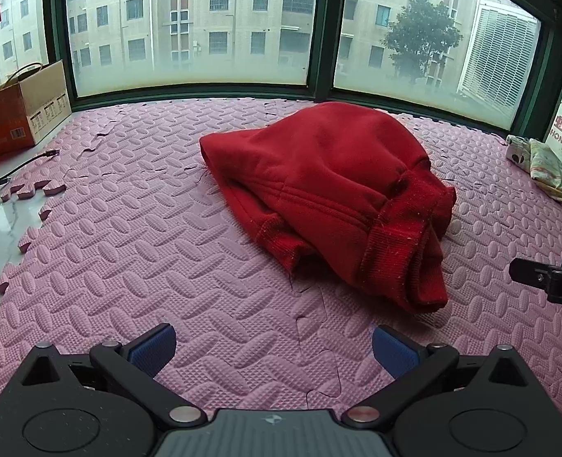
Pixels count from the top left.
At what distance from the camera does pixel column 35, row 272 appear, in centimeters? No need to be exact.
Estimated at 21 cm.
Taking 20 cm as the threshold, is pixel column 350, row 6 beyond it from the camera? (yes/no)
Yes.
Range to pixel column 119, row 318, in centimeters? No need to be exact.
Close to 19 cm.
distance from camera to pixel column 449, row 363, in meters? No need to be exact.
It's roughly 0.07 m from the lens.
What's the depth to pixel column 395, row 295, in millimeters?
Estimated at 190 mm.
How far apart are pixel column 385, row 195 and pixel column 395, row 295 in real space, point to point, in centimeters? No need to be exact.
It's about 8 cm.
